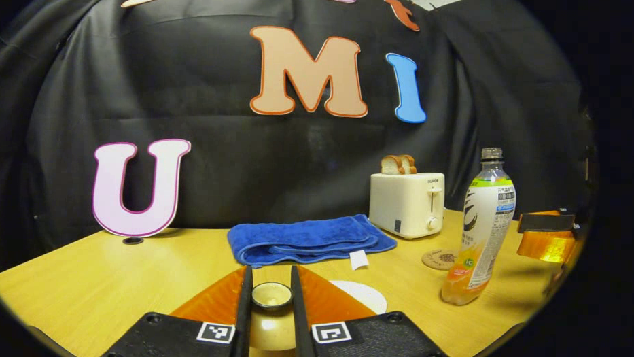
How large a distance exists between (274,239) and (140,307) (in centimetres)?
27.7

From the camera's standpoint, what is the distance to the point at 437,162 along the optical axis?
78.8 cm

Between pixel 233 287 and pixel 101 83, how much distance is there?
2.625ft

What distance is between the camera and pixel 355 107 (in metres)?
0.638

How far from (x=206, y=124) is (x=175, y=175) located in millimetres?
184

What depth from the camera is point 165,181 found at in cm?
48.3

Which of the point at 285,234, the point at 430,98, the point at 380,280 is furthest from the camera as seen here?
the point at 430,98

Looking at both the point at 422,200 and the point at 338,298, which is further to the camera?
the point at 422,200

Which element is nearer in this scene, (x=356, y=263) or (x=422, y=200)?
(x=356, y=263)

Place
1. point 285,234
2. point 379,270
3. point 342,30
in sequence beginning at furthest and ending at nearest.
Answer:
1. point 342,30
2. point 285,234
3. point 379,270

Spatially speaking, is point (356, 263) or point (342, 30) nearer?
point (356, 263)

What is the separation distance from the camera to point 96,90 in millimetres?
361

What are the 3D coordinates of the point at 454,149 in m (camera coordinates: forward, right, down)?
(0.815, 0.618, -0.131)

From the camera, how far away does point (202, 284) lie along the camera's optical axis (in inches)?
10.11

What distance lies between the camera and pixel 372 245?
42.6cm

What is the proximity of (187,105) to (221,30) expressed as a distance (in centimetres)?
29.6

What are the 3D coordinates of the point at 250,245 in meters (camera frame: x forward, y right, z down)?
(0.365, -0.117, 0.140)

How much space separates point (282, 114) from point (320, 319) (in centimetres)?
56.1

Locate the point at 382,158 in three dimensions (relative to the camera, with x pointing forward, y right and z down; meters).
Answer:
(0.710, 0.223, -0.075)

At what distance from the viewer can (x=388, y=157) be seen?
23.31 inches

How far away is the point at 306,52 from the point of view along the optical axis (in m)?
0.541

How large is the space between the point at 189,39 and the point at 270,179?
1.843ft

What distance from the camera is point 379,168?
705 mm
